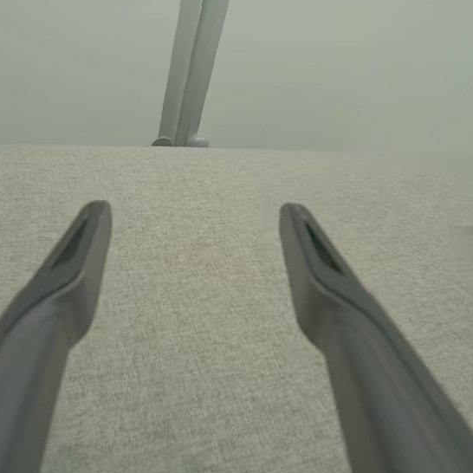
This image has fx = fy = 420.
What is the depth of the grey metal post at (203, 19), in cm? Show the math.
Physical span ≈ 7.4 cm
Edge pixels: (178, 15), (224, 24)
Apparent span = √((224 − 178)² + (24 − 15)²) = 47 px
Depth = focal length × physical span / apparent span = 420 × 7.4 / 47 = 66.1 cm
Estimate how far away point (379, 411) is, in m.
0.061
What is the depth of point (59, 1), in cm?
55.6
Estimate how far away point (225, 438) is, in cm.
16.3
